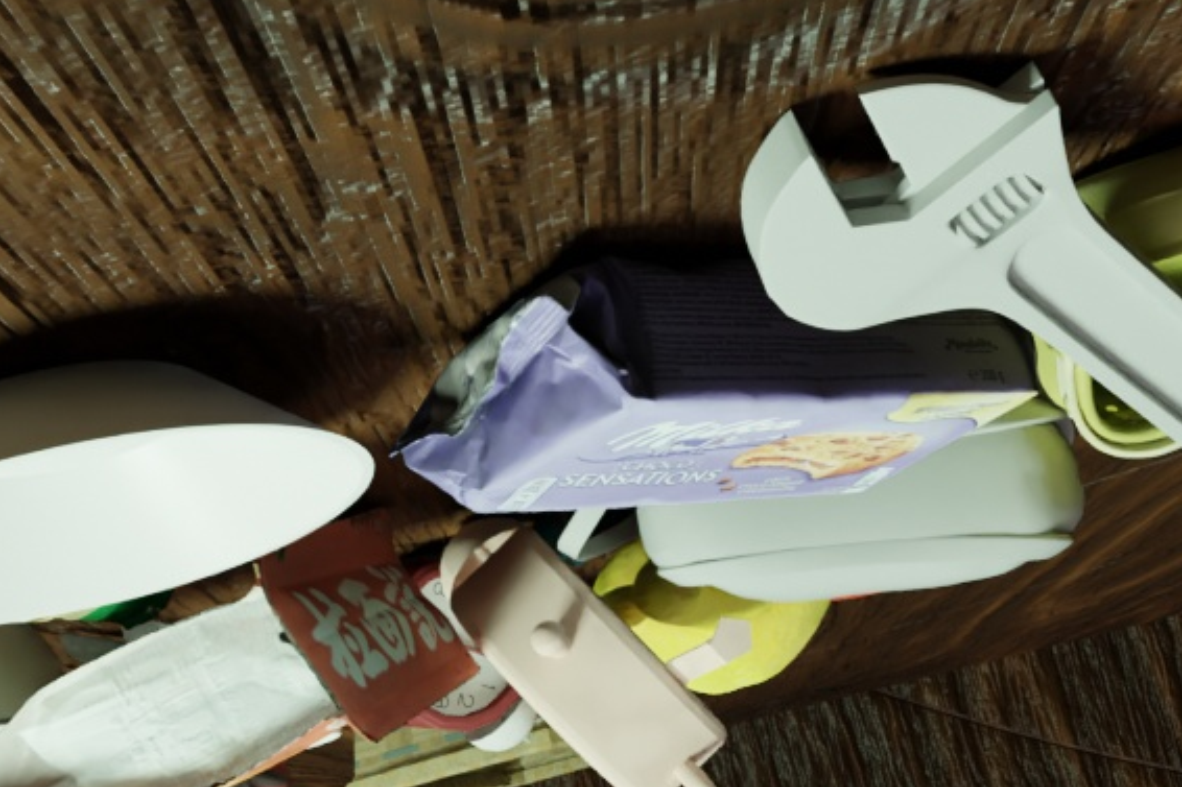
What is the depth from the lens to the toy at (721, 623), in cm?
98.3
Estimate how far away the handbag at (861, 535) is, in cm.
82.4
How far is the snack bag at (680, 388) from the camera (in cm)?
61.3
